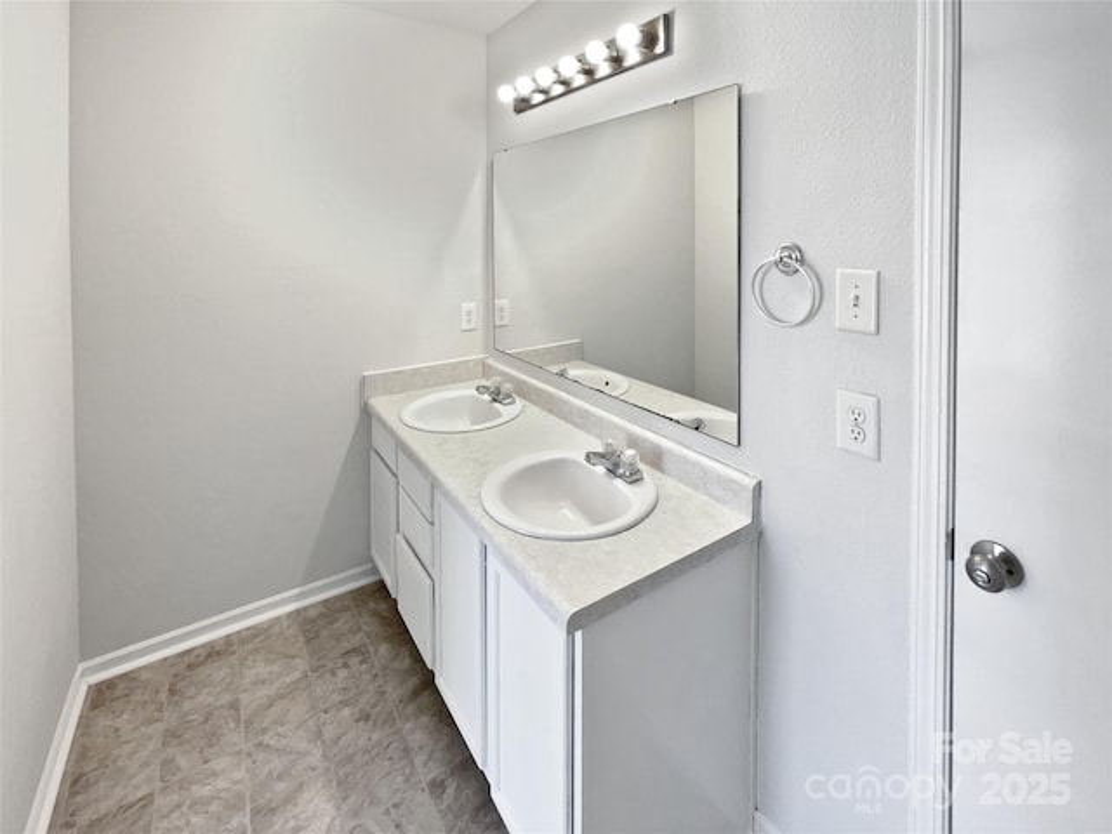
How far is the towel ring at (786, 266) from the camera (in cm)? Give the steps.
Edges: (787, 242), (787, 328)
Real size: about 17.5 cm
Size in the image = 328 - 242 = 86 px
Focal length: about 590 px
Depth = focal length * real size / size in the image = 590 * 17.5 / 86 = 120.1 cm
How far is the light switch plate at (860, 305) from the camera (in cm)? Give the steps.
Edges: (857, 268), (857, 333)
Real size: about 12.0 cm
Size in the image = 333 - 268 = 65 px
Depth = focal length * real size / size in the image = 590 * 12.0 / 65 = 108.9 cm
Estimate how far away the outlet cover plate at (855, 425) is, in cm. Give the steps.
Edges: (857, 392), (857, 455)
Real size: about 11.8 cm
Size in the image = 455 - 392 = 63 px
Depth = focal length * real size / size in the image = 590 * 11.8 / 63 = 110.5 cm
